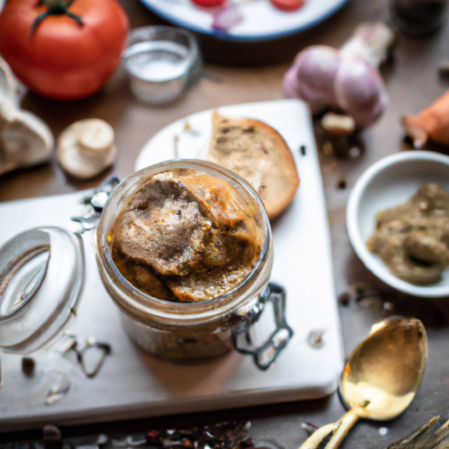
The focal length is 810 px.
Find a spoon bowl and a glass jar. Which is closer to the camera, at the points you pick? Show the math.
Spoon bowl: at (386, 369), depth ~ 42.9 cm
Glass jar: at (187, 317), depth ~ 35.3 cm
Comparison: 35.3 < 42.9
Closer: glass jar
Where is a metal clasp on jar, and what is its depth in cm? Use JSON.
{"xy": [274, 338], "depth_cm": 42.3}
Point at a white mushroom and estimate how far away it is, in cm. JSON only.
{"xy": [87, 147], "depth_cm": 47.9}
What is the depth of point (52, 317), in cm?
38.7
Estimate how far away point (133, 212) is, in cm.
36.8
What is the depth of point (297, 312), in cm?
42.9
